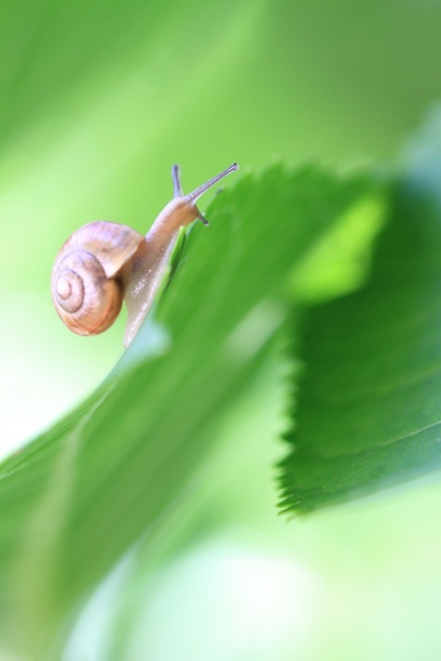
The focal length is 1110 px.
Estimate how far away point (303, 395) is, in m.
0.112
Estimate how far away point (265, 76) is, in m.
0.164
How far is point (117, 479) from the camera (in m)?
0.110
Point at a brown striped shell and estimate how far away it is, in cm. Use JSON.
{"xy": [93, 276], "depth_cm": 13.5}
